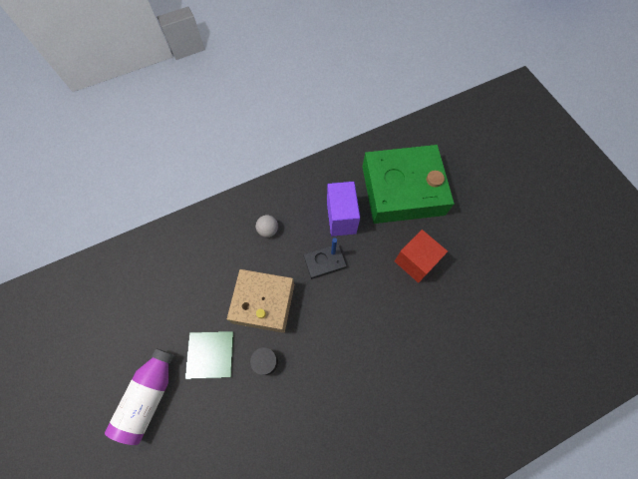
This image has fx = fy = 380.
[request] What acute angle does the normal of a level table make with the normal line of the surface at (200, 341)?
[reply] 0 degrees.
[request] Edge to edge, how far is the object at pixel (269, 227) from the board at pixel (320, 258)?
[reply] 6.4 cm.
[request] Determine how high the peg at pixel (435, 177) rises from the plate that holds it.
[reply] 0.9 cm.
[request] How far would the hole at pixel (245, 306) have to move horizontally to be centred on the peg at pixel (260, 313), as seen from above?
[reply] 2.9 cm.
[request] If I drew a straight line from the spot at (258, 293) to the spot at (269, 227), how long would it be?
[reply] 12.2 cm.
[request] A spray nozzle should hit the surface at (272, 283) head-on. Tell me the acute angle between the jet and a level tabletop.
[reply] 90 degrees.
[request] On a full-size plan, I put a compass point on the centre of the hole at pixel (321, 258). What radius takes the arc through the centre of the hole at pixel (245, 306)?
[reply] 15.1 cm.
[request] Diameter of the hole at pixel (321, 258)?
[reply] 2.2 cm.
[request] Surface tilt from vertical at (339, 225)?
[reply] 1 degree.
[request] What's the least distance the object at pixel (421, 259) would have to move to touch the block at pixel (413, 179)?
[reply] 4.3 cm.
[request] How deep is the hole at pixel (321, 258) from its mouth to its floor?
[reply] 0.8 cm.
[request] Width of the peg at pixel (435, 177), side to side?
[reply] 3.0 cm.
